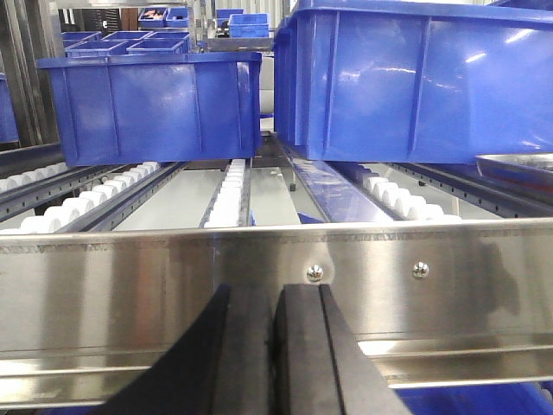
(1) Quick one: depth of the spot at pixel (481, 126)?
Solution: 20 inches.
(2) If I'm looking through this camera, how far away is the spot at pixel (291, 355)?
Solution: 3 inches.
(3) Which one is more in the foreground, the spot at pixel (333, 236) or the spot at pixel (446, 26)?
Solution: The spot at pixel (333, 236).
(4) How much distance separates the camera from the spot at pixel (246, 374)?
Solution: 3 inches.
